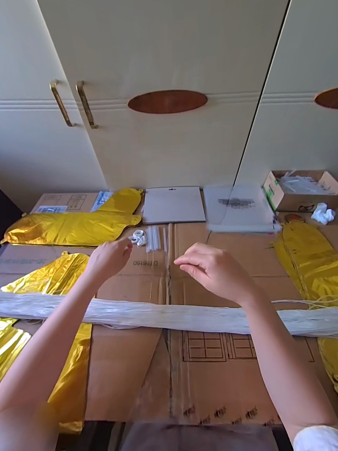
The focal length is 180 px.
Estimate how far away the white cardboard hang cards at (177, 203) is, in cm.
59.3
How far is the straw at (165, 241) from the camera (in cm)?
51.4
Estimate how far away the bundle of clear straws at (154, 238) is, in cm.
51.5
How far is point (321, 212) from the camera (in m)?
0.52
